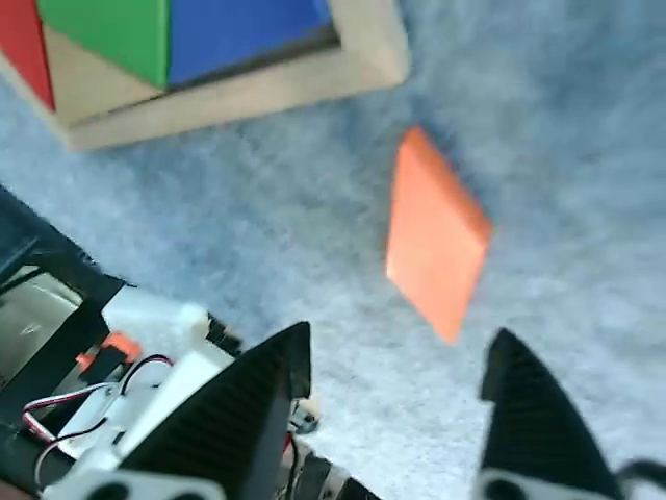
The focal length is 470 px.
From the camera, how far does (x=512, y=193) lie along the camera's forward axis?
0.366 feet

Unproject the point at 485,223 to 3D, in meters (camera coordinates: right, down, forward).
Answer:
(0.035, -0.007, 0.118)

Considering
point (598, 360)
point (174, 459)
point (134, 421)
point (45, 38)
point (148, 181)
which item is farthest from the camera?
point (134, 421)

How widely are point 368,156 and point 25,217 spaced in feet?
0.60

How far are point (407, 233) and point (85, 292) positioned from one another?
7.95 inches

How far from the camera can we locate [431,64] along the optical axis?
0.10 m

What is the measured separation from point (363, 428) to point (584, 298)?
0.505 ft

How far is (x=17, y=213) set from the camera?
218 mm

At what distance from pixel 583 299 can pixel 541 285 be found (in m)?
0.01

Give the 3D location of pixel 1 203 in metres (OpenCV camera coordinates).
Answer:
(-0.158, -0.022, 0.216)

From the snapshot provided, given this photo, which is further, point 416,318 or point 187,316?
point 187,316

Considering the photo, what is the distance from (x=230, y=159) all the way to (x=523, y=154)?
0.273 ft

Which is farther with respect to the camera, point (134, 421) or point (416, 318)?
point (134, 421)

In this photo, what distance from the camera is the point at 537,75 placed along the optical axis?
0.09 metres

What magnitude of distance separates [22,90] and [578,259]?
0.543 feet

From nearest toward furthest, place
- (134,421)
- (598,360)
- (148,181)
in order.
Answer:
(598,360)
(148,181)
(134,421)

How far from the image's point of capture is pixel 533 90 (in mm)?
94

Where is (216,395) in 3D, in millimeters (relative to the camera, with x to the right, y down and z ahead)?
(-26, 29, 96)

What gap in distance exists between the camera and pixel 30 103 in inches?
5.66

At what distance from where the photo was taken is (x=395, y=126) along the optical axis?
11.1 centimetres

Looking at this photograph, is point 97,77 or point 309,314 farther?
point 309,314

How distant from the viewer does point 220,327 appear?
0.712 ft

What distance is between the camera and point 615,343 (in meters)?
0.13
